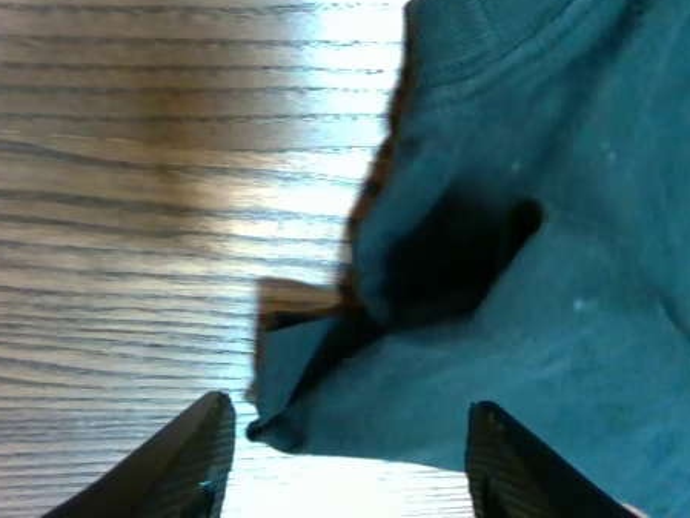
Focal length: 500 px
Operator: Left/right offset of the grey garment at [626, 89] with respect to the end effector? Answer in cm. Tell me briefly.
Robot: Roughly 7.0 cm right for the grey garment.
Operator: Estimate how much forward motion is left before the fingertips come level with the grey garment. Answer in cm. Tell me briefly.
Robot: The grey garment: 5.9 cm.
